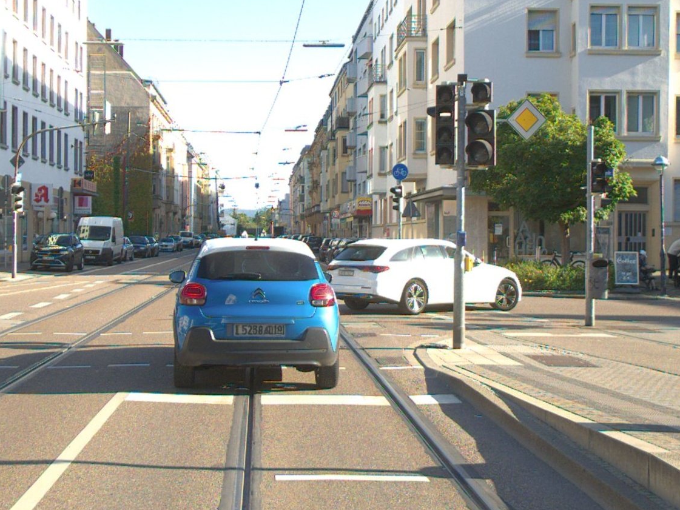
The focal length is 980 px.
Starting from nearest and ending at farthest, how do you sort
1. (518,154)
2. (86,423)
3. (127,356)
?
(86,423) → (127,356) → (518,154)

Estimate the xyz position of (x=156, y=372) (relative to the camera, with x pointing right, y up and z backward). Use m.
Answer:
(-2.05, -1.25, -10.86)

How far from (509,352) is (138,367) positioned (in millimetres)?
5096

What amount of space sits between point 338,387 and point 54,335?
22.6 ft

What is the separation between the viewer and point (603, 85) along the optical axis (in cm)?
3910

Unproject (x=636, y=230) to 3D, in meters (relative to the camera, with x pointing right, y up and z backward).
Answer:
(12.08, 0.94, -40.68)

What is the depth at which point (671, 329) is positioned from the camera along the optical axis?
17.4 metres

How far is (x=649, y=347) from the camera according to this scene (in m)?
14.7

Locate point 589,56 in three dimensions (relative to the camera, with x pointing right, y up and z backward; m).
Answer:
(9.85, 7.49, -39.00)

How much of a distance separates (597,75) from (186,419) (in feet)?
111

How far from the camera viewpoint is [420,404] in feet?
30.5

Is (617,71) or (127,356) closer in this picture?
(127,356)

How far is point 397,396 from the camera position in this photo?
32.6 feet

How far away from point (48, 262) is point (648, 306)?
26329 millimetres

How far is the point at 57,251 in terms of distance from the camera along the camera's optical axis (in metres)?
41.3

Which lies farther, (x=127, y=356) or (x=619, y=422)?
(x=127, y=356)

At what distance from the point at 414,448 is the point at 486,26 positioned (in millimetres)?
34118

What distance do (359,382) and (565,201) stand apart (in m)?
21.3

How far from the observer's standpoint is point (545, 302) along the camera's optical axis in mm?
25173

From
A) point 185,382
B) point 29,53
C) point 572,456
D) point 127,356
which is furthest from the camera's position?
point 29,53

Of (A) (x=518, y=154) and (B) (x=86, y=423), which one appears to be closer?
(B) (x=86, y=423)

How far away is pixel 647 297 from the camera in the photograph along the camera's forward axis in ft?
92.0

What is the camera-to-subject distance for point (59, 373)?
1095cm
